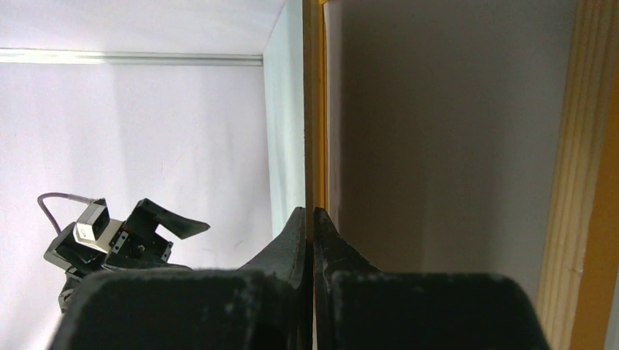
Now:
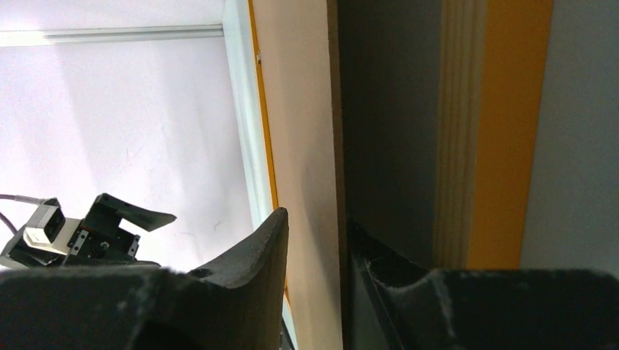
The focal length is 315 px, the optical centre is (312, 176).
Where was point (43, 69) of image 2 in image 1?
[96, 86]
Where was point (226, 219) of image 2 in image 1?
[247, 238]
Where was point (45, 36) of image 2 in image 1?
[104, 56]
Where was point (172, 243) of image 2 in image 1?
[194, 259]
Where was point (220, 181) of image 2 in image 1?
[245, 201]
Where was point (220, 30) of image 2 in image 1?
[260, 60]
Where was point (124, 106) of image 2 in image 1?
[164, 123]
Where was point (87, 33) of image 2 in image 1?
[140, 56]
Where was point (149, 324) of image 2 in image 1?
on the gripper
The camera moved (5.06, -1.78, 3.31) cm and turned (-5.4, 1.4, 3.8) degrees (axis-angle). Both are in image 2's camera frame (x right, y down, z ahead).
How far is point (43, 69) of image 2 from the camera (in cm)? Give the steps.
Same point in image 1: (96, 86)
Lens distortion: small
Without the rotation = (96, 86) rotated by (5.4, -1.4, -3.8) degrees = (71, 67)
Shift in x = 71 - 43 = 28 px
Pixels from centre = 71 - 312 = -241 px
Depth = (focal length · move right - pixels from centre · move ahead) / shift = (315 · 5.06 - (-241) · 3.31) / 28 = (1593.9 - (-797.71)) / 28 = 2391.61 / 28 = 85.4 cm
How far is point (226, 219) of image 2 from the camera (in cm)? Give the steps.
Same point in image 1: (247, 238)
Lens distortion: small
Without the rotation = (247, 238) rotated by (5.4, -1.4, -3.8) degrees = (243, 212)
Shift in x = 243 - 226 = 17 px
Pixels from centre = 243 - 312 = -69 px
Depth = (focal length · move right - pixels from centre · move ahead) / shift = (315 · 5.06 - (-69) · 3.31) / 17 = (1593.9 - (-228.39)) / 17 = 1822.29 / 17 = 107.2 cm
